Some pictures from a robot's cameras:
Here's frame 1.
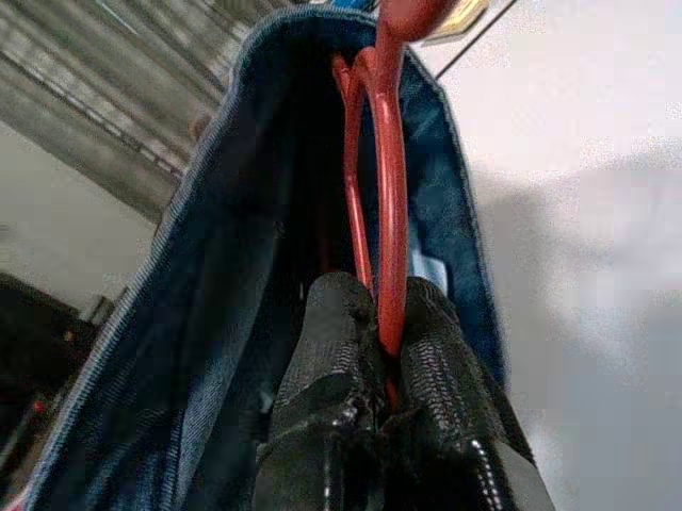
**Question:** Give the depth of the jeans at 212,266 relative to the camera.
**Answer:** Depth: 13.8 cm.

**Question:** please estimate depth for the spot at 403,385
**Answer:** Roughly 6.4 cm.

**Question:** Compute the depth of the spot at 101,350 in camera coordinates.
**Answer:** About 11.0 cm.

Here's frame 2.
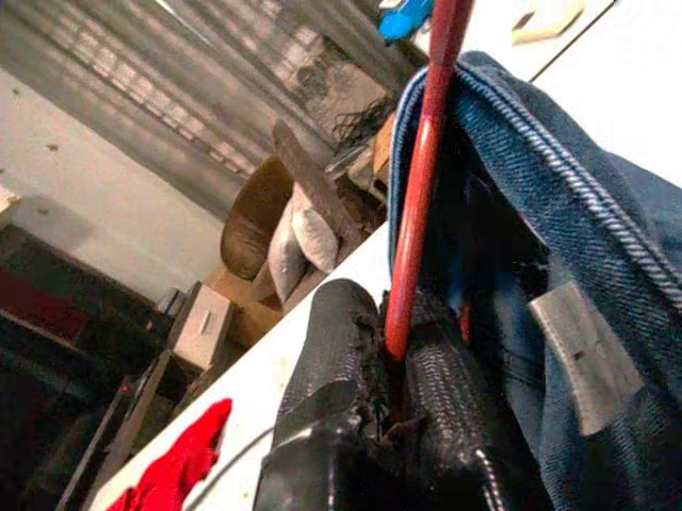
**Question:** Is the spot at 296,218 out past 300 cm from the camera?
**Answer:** No

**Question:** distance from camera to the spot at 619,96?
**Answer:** Somewhere near 40.8 cm.

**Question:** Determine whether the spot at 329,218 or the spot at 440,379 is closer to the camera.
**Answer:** It's the spot at 440,379.

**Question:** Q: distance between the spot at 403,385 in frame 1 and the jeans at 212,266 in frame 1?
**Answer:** Looks like 9.1 cm.

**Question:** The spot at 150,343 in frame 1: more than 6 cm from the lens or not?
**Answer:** Yes

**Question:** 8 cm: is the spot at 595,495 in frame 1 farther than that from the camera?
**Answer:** Yes

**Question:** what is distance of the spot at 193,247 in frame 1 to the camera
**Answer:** 12.9 cm or so.

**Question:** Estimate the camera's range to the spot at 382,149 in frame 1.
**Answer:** Depth: 6.9 cm.

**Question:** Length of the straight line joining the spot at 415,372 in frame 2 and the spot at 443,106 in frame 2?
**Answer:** About 4.7 cm.

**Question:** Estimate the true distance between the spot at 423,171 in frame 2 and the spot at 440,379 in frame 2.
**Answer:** About 3.5 cm apart.

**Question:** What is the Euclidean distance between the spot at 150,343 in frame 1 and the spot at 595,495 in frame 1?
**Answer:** That's roughly 17.3 cm.

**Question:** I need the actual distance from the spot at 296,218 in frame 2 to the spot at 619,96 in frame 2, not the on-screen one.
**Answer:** Approximately 89.4 cm.

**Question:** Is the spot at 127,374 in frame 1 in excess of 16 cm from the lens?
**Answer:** No

